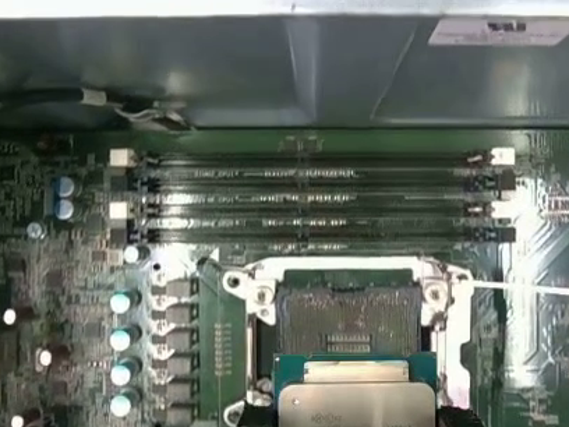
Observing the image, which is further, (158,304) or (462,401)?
(158,304)

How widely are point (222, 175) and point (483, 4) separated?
16.1cm

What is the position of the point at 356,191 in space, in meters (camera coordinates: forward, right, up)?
(0.227, 0.030, 0.009)

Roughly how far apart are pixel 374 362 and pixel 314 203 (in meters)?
0.088

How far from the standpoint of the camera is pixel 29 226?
0.235 m

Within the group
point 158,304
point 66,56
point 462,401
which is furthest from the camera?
point 158,304

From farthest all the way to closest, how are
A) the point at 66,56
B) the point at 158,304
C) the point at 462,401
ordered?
the point at 158,304 > the point at 462,401 > the point at 66,56

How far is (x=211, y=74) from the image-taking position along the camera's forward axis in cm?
16.0

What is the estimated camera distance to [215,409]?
0.758 ft

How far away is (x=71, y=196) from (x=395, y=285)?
13.7 centimetres

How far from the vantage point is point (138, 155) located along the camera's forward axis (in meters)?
0.224

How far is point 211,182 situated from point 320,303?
0.219ft

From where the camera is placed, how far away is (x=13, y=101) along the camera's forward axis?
176 mm

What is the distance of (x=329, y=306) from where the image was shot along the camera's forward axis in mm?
225

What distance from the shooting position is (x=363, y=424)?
148 mm

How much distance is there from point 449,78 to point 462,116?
59 millimetres

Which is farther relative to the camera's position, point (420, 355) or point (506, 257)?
point (506, 257)

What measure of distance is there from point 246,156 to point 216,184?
17 millimetres

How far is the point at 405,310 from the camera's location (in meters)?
0.222

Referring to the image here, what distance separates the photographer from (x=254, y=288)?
22.6 cm

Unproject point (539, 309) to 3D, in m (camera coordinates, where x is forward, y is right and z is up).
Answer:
(0.224, 0.107, -0.040)

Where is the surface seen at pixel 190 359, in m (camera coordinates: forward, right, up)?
(0.227, -0.038, -0.059)
